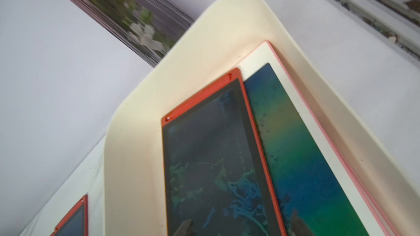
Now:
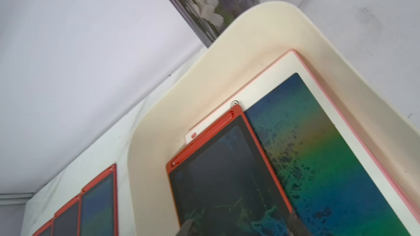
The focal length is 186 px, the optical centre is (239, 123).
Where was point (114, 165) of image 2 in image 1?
[86, 195]
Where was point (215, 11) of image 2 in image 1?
[153, 38]
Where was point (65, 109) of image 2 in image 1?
[35, 148]
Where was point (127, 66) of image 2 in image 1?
[91, 98]
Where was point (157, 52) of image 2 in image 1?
[119, 82]
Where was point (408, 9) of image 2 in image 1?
[305, 16]
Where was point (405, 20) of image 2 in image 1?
[303, 25]
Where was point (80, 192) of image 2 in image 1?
[53, 231]
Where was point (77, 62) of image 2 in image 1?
[41, 100]
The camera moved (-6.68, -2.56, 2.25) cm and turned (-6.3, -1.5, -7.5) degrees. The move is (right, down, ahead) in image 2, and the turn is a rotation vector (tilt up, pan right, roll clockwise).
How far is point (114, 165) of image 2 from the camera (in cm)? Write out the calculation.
Same point in image 1: (86, 195)
Lens distortion: small, but non-square pixels can throw off triangulation
Depth ≈ 39.9 cm
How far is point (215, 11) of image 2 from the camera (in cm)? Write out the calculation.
Same point in image 1: (153, 38)
Lens distortion: small, but non-square pixels can throw off triangulation
Depth ≈ 22.4 cm
